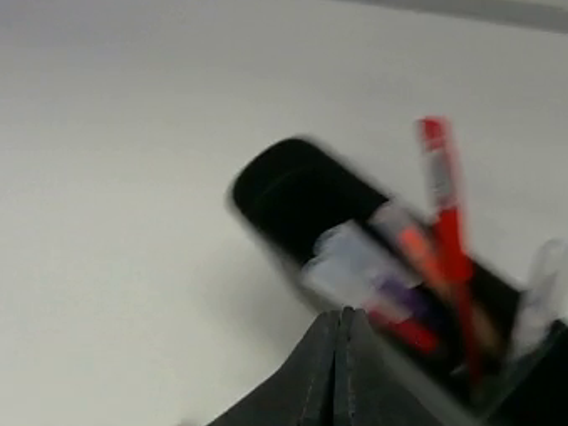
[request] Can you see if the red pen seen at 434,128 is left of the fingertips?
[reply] no
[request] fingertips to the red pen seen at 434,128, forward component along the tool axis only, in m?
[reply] Roughly 0.105 m ahead of the tips.
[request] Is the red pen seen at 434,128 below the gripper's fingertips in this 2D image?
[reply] No.
